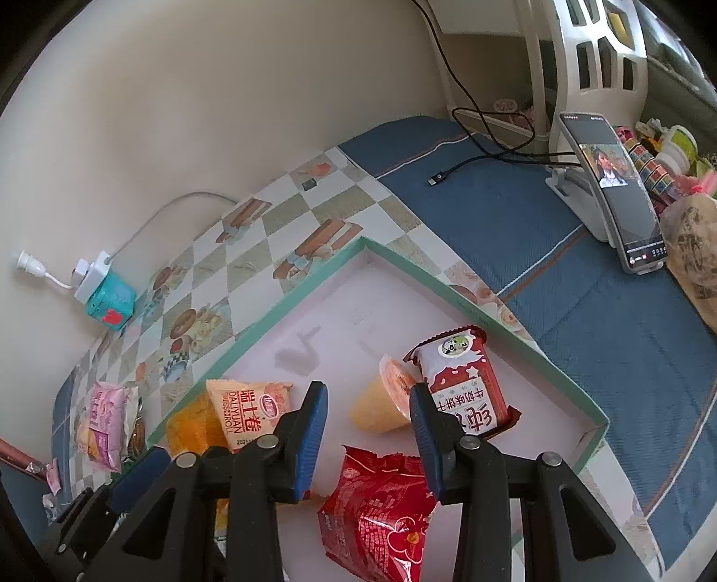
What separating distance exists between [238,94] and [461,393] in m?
0.475

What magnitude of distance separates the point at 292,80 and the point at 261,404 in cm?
45.0

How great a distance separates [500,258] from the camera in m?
0.212

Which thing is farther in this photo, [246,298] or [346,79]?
[346,79]

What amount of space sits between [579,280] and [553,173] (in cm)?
14.8

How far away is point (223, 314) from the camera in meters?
0.285

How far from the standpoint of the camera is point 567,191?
0.226 m

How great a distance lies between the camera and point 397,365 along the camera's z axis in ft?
0.529

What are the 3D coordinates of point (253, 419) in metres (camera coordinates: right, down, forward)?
(-0.069, 0.083, 0.159)

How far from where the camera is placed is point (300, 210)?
1.145 ft

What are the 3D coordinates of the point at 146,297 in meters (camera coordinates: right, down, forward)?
(-0.385, 0.002, 0.400)

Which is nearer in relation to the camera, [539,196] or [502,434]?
[502,434]

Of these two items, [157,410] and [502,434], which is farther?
[157,410]

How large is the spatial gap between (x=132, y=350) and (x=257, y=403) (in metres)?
0.331

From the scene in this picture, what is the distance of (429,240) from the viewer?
0.247 m

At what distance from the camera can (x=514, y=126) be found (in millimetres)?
325

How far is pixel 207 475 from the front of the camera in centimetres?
6.0

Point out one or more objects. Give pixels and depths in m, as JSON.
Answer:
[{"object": "jelly cup", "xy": [383, 404], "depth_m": 0.142}]
